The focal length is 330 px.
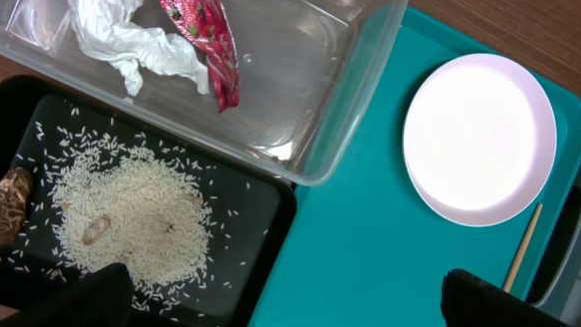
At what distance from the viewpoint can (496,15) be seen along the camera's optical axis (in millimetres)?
375

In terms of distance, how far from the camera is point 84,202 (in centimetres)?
30.7

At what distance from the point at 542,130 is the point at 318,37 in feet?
0.922

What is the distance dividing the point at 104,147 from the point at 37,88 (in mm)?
75

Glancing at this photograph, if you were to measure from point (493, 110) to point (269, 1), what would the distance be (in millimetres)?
277

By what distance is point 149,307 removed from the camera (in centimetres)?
32.3

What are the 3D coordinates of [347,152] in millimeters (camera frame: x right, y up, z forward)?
(60, 11, 349)

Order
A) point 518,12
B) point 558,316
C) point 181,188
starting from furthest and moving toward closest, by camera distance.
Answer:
point 518,12, point 558,316, point 181,188

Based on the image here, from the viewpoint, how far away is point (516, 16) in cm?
37.9

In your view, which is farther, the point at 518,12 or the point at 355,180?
the point at 518,12

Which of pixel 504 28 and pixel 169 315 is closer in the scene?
pixel 169 315

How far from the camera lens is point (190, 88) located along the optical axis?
318 millimetres

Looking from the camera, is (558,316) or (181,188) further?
(558,316)

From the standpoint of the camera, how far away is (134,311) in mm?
320

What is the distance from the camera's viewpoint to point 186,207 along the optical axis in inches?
12.70

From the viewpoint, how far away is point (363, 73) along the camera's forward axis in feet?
0.828

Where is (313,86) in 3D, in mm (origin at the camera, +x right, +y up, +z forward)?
(23, 80, 340)

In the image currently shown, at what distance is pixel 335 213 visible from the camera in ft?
1.147

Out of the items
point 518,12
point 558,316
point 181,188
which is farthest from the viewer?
point 518,12

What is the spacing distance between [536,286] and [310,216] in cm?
28.3

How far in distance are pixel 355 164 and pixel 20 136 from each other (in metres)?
0.324

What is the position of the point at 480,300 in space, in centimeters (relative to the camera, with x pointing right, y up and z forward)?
(4.6, -3.3, 7.7)

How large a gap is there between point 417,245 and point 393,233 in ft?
0.109
